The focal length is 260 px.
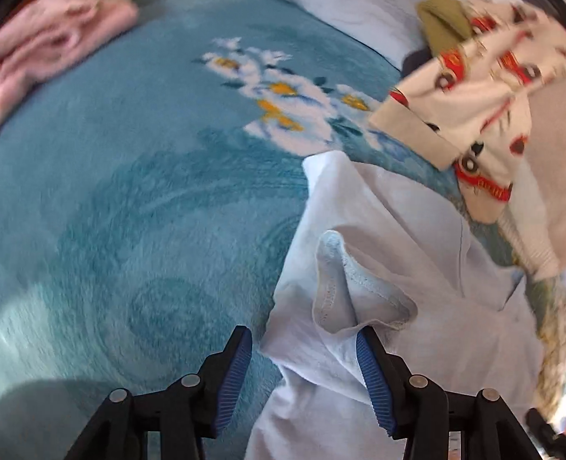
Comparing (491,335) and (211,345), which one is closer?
(211,345)

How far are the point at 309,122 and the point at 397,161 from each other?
0.084 meters

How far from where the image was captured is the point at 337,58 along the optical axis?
251 millimetres

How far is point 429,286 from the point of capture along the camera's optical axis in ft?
0.471

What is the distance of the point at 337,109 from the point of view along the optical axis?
0.686ft

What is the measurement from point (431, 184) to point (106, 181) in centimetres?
26.0

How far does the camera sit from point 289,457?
96 millimetres

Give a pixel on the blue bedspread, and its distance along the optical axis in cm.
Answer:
(101,229), 12.1 cm

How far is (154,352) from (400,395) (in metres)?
0.111

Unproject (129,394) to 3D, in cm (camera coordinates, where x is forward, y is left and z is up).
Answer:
(6.1, 5.3, -5.2)

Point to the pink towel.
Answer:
(43, 50)

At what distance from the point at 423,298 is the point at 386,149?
13.3 cm

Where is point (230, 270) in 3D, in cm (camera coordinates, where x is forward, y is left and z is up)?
(13.3, 2.8, -2.1)

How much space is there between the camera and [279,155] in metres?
0.172

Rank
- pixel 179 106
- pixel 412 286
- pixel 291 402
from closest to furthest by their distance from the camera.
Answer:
pixel 291 402 → pixel 412 286 → pixel 179 106

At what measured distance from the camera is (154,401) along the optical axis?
63 millimetres

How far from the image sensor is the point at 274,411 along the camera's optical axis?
0.345 ft

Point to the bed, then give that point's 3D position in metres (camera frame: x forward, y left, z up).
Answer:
(131, 221), at (0.128, 0.086, 0.007)

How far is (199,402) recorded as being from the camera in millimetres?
64

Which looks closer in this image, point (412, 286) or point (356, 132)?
point (412, 286)
